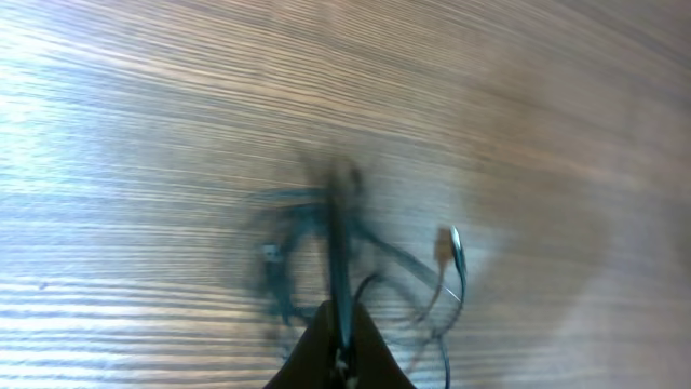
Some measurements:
farther from camera: the plug @ (457,249) or the point at (619,275)? the point at (619,275)
Please report the distance between the lens and the point at (509,211). In cm, please. about 30.8 centimeters
depth of the point at (66,134)
In cm, please. about 19.3 centimeters
Can you tell if the point at (656,124) is closer to the camera than the point at (249,298)? (Y/N) N
So how far away from us is the point at (147,122) in this picture (cm)? about 20.6 centimeters
From this vantage point, how far off is the point at (263,272) (cm)? about 23.5 centimeters
